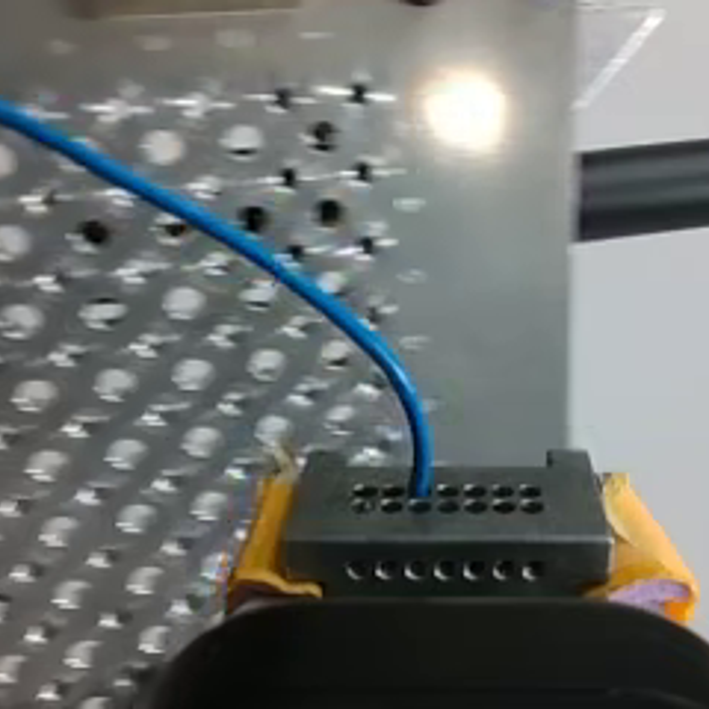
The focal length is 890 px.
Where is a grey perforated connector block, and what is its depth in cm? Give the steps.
Location: (503, 536)
Edges: (288, 524), (607, 524)
Apparent size = 607 - 288 = 319 px
Actual size ≈ 3.9 cm
Distance from the camera = focal length × actual size / apparent size = 890 × 3.9 / 319 = 10.9 cm
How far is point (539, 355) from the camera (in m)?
0.27
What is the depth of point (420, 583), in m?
0.11
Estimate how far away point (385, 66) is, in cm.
23.2
